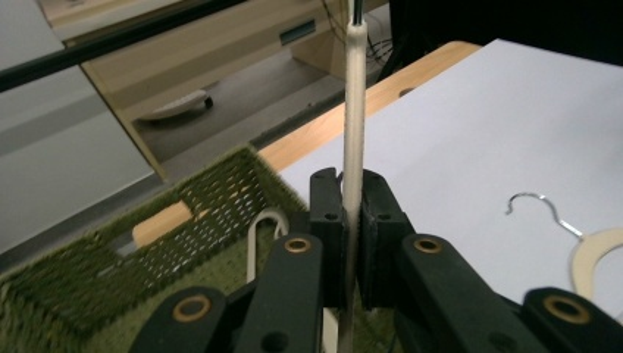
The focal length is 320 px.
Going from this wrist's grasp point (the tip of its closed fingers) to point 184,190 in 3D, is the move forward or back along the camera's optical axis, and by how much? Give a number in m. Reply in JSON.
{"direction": "forward", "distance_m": 0.223}

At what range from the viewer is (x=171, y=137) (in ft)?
5.807

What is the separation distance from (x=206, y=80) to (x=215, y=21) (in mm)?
250

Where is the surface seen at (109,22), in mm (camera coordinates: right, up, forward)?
(-698, 530, 1089)

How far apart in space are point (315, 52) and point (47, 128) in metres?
1.428

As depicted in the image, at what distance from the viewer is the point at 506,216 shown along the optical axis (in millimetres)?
374

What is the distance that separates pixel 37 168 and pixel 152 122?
2.630ft

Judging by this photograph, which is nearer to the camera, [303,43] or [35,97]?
[35,97]

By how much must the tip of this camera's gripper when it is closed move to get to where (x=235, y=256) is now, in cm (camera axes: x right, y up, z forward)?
(-10.3, -9.0, 27.7)

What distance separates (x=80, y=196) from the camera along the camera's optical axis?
51.44 inches

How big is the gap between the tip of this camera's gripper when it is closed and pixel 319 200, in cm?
2.6

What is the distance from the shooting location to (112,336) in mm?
344

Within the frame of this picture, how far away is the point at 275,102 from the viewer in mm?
1850

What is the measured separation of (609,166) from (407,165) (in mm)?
245

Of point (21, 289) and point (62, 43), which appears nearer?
point (21, 289)

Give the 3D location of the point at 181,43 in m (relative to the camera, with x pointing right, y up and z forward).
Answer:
(-0.532, 0.543, 1.294)

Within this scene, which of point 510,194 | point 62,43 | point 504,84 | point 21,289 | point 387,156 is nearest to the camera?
point 21,289

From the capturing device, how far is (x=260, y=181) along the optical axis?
0.380 m

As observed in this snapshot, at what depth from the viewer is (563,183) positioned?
1.295 ft

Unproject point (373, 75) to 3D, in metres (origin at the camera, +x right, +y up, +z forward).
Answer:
(0.377, 0.613, 1.937)

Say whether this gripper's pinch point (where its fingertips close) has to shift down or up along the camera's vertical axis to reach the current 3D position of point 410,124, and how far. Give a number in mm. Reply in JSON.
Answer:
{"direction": "up", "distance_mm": 94}

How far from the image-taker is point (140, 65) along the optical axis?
124.8cm

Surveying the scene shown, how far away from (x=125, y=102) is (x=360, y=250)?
57.50 inches

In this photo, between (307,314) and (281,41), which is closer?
(307,314)

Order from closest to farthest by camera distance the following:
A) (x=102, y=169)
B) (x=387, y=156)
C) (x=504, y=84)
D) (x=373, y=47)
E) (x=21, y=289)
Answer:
(x=21, y=289) < (x=387, y=156) < (x=504, y=84) < (x=102, y=169) < (x=373, y=47)

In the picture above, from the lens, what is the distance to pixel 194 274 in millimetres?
380
